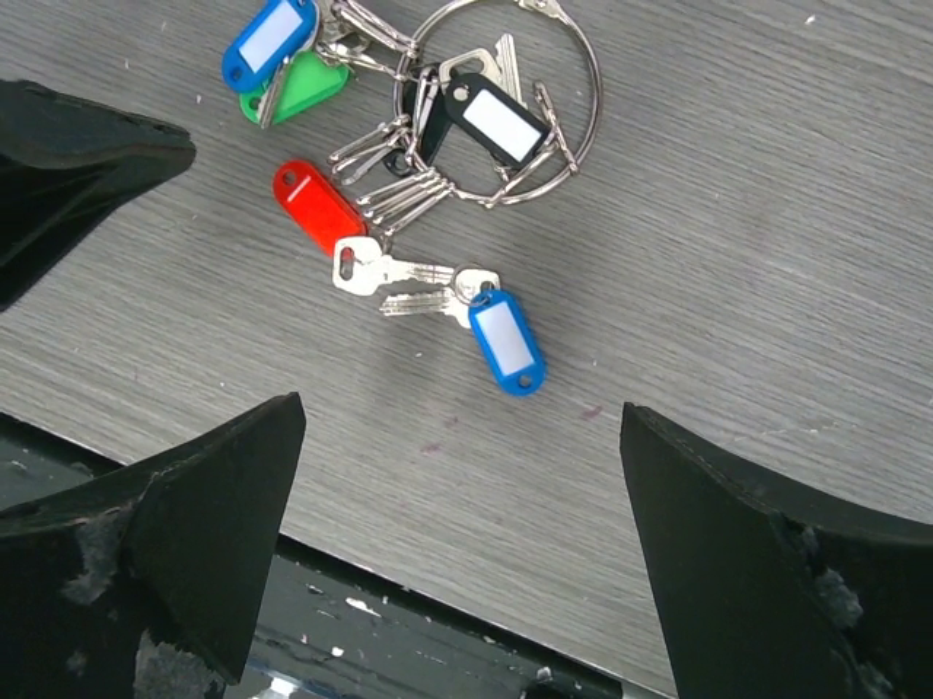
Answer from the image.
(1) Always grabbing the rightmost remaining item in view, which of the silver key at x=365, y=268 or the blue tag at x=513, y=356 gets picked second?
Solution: the silver key
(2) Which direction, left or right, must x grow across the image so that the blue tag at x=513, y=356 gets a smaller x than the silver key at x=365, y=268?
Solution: left
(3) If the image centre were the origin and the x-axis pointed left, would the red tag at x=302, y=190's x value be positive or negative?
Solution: positive
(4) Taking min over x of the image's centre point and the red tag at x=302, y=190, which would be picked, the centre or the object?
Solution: the object
